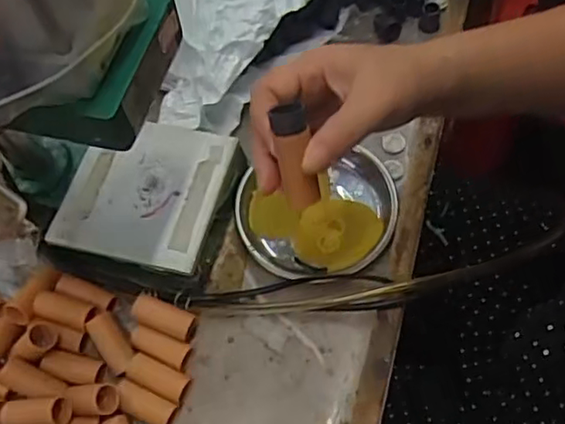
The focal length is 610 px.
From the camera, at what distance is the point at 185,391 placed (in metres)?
0.449

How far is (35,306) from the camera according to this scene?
0.470 metres

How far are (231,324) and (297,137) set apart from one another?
0.198 m

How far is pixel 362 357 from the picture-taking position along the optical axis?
0.456m

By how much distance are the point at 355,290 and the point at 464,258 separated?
0.171m

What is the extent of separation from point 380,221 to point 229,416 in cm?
19.3

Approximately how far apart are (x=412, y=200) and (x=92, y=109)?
0.883 ft

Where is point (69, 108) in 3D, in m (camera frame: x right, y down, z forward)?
(-0.109, -0.053, 0.314)

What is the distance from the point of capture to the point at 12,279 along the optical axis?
500 mm

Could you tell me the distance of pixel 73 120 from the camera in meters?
0.321

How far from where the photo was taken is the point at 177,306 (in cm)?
47.9

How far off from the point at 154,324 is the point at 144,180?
114 mm

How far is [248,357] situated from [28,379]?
0.160 metres

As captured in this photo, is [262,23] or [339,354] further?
[262,23]

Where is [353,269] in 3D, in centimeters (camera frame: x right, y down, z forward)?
(5.6, 4.5, 48.0)

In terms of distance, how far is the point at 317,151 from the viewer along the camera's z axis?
33.1 centimetres

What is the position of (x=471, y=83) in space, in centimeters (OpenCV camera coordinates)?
(12.1, -8.2, 38.9)

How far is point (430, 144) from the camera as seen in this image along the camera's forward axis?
0.503 meters

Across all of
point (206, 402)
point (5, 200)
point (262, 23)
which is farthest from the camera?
point (262, 23)

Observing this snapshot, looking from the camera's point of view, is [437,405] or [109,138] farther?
[437,405]

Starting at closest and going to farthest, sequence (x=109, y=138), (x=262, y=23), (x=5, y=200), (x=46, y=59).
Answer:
(x=46, y=59), (x=109, y=138), (x=5, y=200), (x=262, y=23)

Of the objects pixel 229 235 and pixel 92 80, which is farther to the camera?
pixel 229 235

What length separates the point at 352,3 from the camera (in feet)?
1.973
